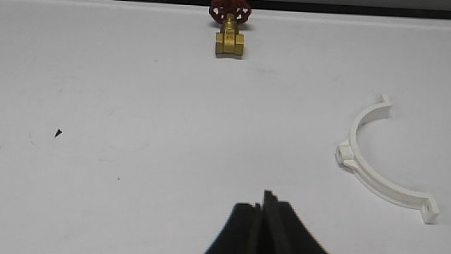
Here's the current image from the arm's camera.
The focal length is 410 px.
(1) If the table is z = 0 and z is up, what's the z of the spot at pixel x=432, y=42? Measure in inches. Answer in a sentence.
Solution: Its height is 0.0 in.
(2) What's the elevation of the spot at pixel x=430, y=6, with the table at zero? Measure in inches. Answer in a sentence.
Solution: Its height is 0.8 in.
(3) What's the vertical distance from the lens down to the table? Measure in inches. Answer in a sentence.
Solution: The camera is at 12.9 in.
